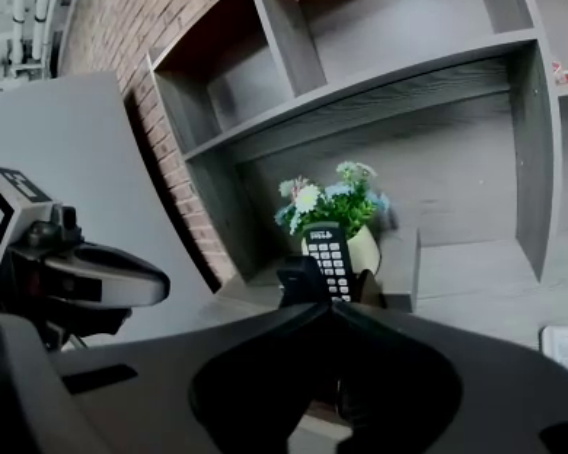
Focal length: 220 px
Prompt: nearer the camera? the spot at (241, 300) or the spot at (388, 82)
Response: The spot at (388, 82)

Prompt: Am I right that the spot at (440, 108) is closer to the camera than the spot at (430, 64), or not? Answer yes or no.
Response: No

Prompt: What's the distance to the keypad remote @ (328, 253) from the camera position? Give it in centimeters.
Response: 25.0 centimeters

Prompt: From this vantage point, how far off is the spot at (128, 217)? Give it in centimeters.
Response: 71.4 centimeters

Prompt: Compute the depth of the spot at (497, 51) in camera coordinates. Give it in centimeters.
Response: 13.4 centimeters

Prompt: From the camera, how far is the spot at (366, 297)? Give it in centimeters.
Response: 23.4 centimeters

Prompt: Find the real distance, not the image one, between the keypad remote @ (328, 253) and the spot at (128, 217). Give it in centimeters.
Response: 75.2 centimeters

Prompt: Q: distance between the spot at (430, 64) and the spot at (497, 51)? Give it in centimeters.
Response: 9.4 centimeters

